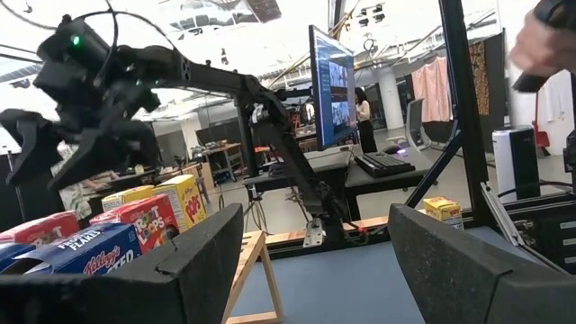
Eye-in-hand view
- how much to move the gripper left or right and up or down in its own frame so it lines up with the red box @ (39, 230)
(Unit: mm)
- The alignment correction needed for the red box @ (39, 230) in gripper coordinates is 269 millimetres left and 110 millimetres down.
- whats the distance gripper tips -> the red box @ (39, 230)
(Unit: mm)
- The gap between the jaw tips and the red box @ (39, 230) is about 331 millimetres.
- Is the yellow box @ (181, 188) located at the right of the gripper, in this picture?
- Nope.
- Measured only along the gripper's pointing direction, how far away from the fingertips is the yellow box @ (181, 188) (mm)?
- Along the gripper's pointing direction, the yellow box @ (181, 188) lies ahead of the fingertips by 287 millimetres.
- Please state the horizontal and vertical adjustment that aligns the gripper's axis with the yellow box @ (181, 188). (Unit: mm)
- In the tool frame, pointing the fingers straight at the yellow box @ (181, 188) calls for a shift of 169 millimetres left and 121 millimetres down.
